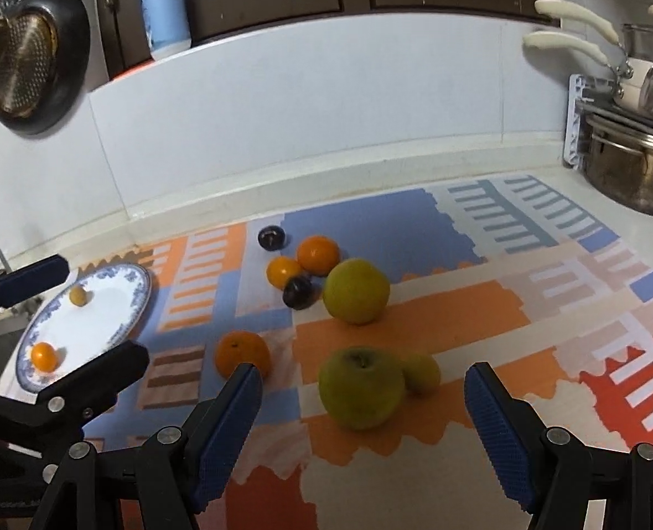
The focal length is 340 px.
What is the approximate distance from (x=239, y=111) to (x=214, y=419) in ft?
1.332

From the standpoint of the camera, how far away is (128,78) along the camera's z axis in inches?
13.61

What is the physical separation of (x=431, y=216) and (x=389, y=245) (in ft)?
0.254

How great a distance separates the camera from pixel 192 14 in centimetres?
36.4

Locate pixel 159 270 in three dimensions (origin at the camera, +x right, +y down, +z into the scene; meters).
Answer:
(-0.209, 0.005, 0.391)

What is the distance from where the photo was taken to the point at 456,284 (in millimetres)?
281

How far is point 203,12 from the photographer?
36.6 cm

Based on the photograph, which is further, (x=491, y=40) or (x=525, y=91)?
(x=525, y=91)

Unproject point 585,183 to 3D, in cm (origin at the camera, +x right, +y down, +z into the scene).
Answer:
(39.2, -13.0, 40.3)

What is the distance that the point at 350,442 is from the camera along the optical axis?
18.4 cm

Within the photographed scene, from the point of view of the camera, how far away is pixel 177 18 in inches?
12.86

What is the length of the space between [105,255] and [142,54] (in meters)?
0.312

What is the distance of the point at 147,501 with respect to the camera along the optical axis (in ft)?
0.168

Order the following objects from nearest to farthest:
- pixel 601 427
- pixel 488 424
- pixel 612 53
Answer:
pixel 488 424
pixel 601 427
pixel 612 53

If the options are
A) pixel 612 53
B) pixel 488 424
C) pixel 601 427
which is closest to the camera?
pixel 488 424

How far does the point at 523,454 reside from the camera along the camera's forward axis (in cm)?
6.1

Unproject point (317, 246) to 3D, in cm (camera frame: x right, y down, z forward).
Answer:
(-0.8, -1.7, 30.9)

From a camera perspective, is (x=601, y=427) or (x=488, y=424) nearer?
(x=488, y=424)

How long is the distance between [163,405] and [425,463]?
192 millimetres

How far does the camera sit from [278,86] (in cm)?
38.8

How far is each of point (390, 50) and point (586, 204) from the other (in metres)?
0.329

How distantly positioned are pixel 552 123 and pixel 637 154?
18.1 centimetres

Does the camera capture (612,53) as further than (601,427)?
Yes
